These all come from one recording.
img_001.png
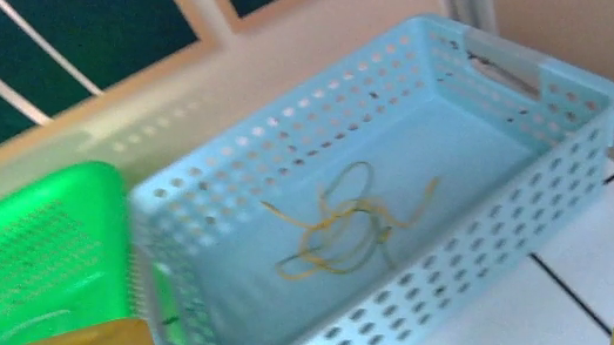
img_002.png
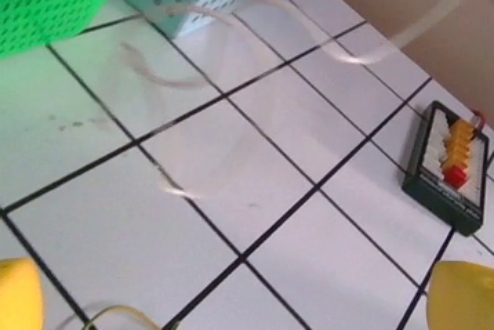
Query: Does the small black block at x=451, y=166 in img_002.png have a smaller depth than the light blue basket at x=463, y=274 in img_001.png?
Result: no
